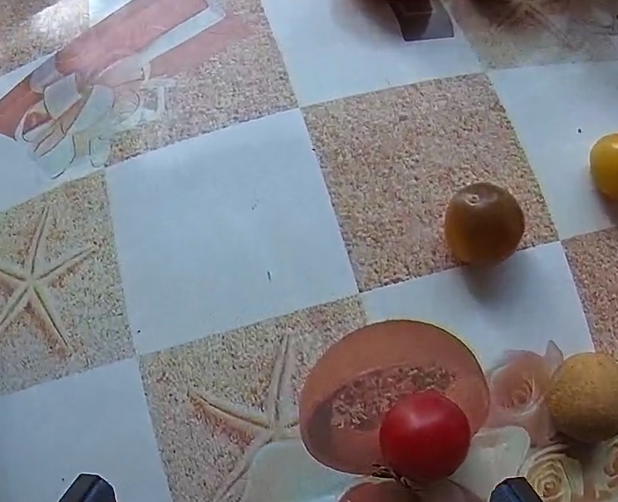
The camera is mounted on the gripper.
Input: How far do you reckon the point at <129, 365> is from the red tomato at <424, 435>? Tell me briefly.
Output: Going straight from the point at <129, 365> to the red tomato at <424, 435> covers 8 centimeters.
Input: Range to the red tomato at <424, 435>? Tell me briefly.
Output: In camera coordinates, the red tomato at <424, 435> has a depth of 11 centimeters.
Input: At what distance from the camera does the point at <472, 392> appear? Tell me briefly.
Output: The camera is separated from the point at <472, 392> by 13 centimeters.
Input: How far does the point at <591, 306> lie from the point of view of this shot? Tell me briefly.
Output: From the lens, the point at <591, 306> is about 14 centimeters away.
